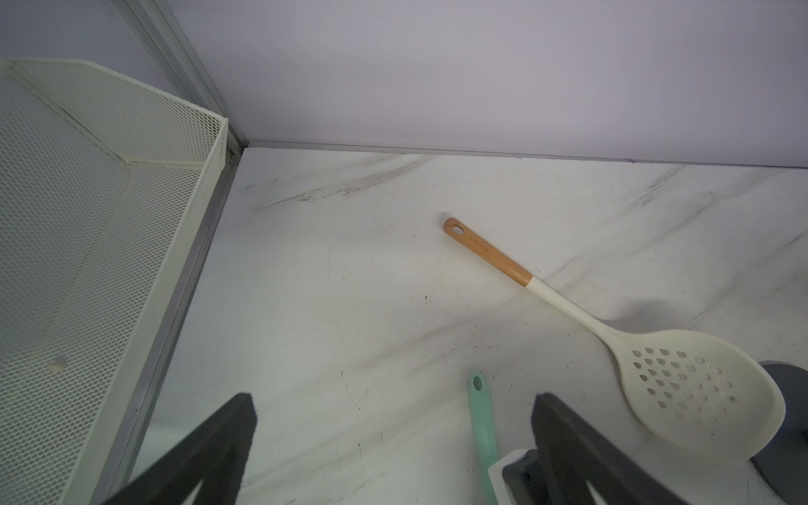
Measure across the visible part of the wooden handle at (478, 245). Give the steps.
Physical size ≈ 12.5 cm
Endpoints: (445, 222), (529, 281)
Size in the image = √((529 - 445)² + (281 - 222)²) = 103 px
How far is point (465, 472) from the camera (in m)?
0.285
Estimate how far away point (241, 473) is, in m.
0.087
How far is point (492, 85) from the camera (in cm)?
37.6
